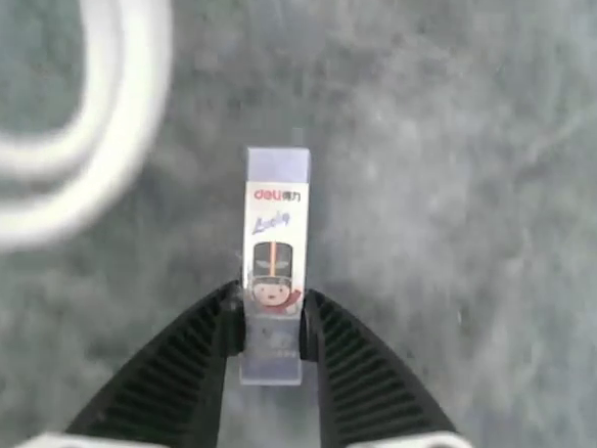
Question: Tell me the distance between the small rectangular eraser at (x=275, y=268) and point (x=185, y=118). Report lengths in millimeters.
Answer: about 57 millimeters

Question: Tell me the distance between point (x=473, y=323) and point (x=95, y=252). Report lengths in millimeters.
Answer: about 121 millimeters

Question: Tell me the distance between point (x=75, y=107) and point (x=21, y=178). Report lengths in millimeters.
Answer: about 27 millimeters

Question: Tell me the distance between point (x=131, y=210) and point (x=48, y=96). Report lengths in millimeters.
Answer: about 44 millimeters

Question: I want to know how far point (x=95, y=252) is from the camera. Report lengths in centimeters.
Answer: about 14.2 centimeters

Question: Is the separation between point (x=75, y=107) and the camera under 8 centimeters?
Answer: no

